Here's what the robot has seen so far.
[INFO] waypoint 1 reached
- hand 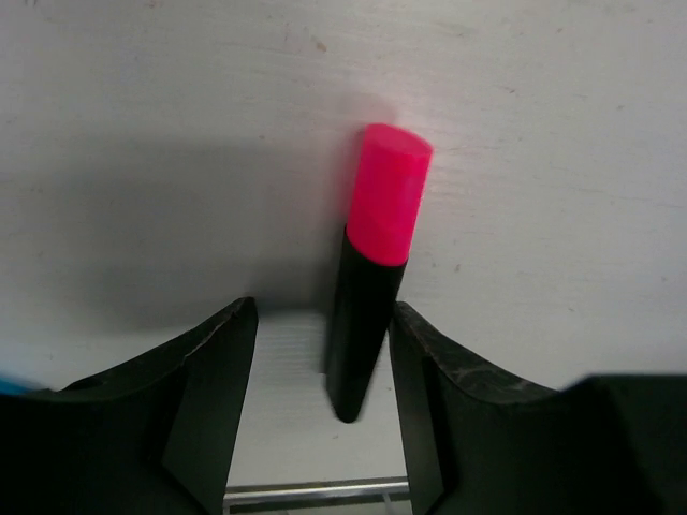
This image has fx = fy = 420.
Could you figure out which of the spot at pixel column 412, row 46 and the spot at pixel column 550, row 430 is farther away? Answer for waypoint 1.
Between the spot at pixel column 550, row 430 and the spot at pixel column 412, row 46, the one that lies farther from the camera is the spot at pixel column 412, row 46.
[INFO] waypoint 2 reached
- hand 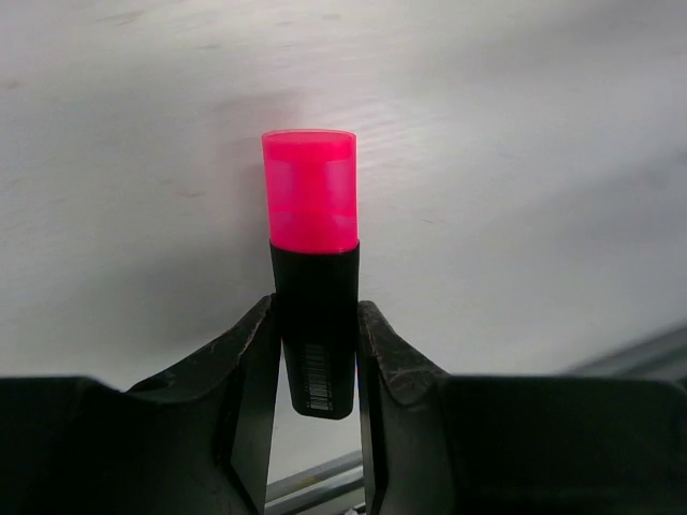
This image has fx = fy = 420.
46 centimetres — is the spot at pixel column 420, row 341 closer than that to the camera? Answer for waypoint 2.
Yes.
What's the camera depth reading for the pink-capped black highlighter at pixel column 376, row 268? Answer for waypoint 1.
The photo places the pink-capped black highlighter at pixel column 376, row 268 at a depth of 12.2 centimetres.
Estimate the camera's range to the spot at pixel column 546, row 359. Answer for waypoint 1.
The estimated depth of the spot at pixel column 546, row 359 from the camera is 19.0 centimetres.
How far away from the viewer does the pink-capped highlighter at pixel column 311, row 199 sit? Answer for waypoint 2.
Along the camera's viewing axis, the pink-capped highlighter at pixel column 311, row 199 is 11.3 centimetres out.
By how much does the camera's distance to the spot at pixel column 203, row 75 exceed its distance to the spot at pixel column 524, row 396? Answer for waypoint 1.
The additional distance from the camera to the spot at pixel column 203, row 75, beyond the spot at pixel column 524, row 396, is 4.1 centimetres.
